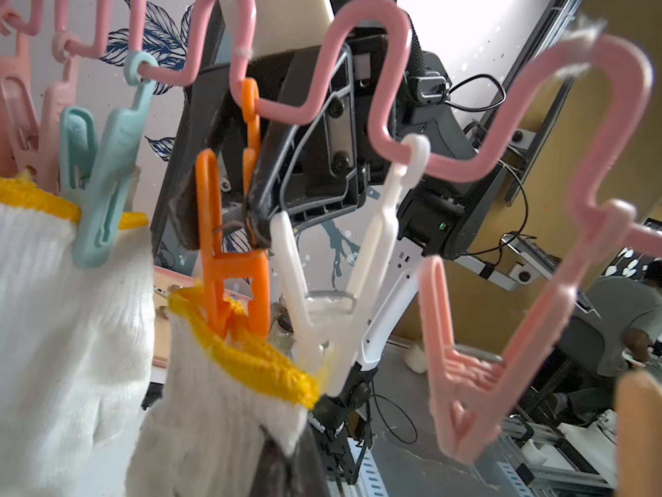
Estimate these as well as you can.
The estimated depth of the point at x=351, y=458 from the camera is 21.6in.
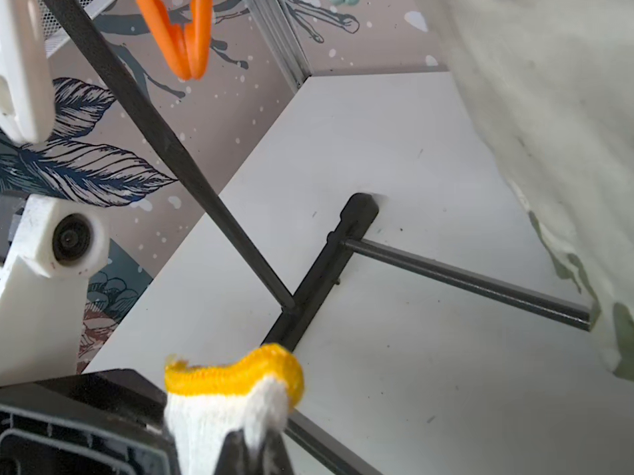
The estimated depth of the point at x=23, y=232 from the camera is 6.7in.
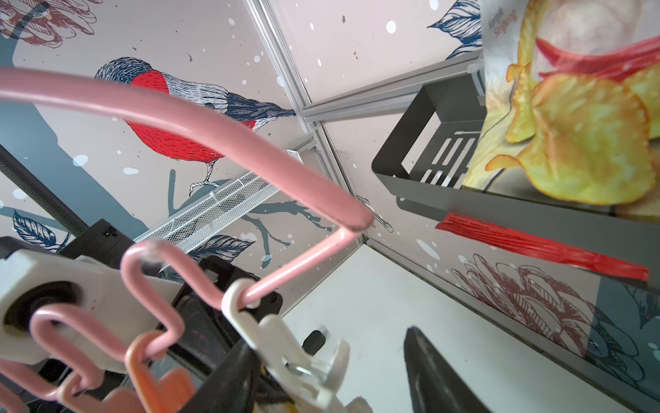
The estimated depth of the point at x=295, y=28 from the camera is 19.5in.
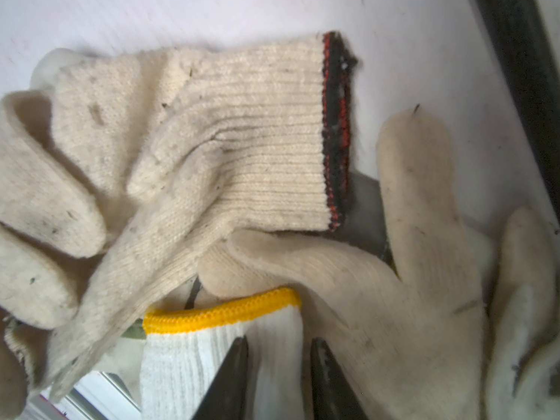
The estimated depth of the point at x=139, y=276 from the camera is 3.6in.
